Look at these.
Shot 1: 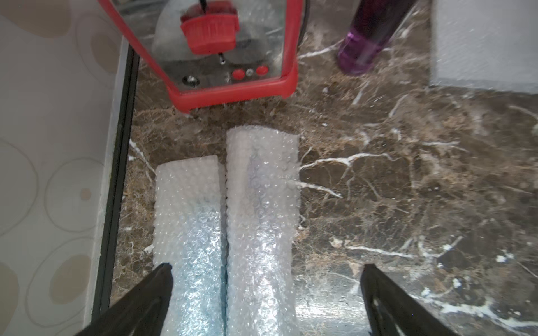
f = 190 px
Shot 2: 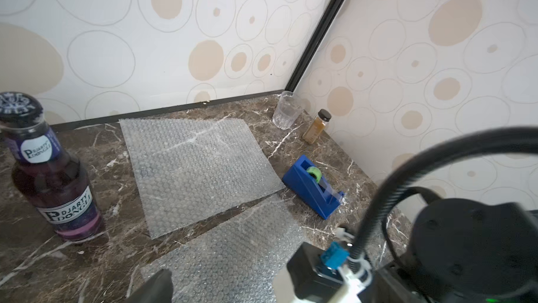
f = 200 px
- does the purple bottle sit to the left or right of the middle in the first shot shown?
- Right
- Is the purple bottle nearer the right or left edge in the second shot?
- Left
